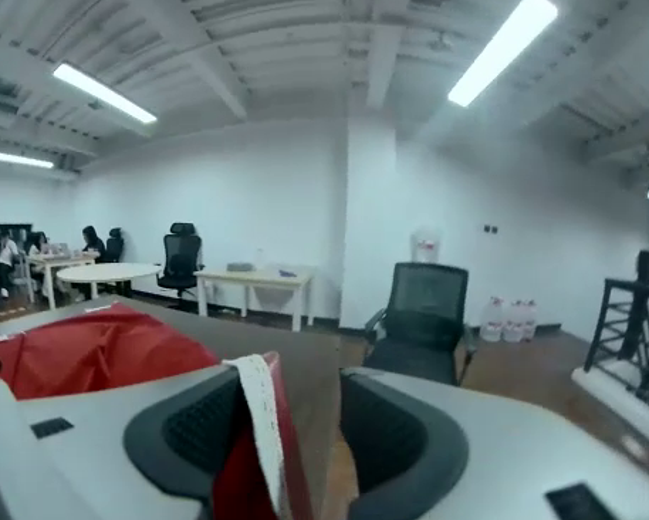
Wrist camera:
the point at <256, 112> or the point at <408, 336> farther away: the point at <256, 112>
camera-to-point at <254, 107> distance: 2.3 m
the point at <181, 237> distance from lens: 2.5 m
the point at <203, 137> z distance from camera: 2.4 m
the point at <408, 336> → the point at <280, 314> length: 1.8 m
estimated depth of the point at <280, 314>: 2.7 m
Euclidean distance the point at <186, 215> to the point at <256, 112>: 1.7 m
